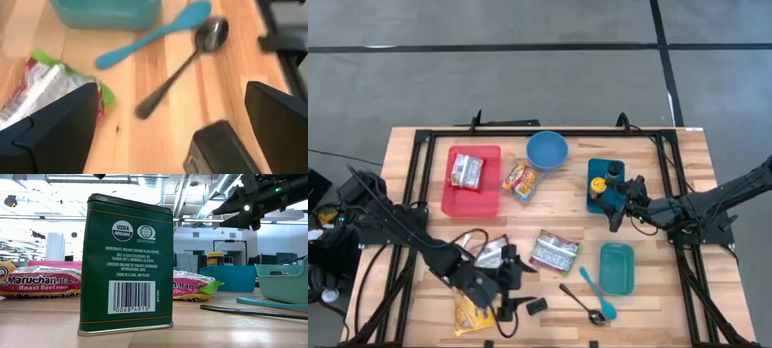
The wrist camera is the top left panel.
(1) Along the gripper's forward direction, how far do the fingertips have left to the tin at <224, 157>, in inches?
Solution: 2.0 inches
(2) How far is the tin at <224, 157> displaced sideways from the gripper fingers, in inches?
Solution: 1.6 inches to the right
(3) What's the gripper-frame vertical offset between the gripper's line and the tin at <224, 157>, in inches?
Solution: 3.1 inches down
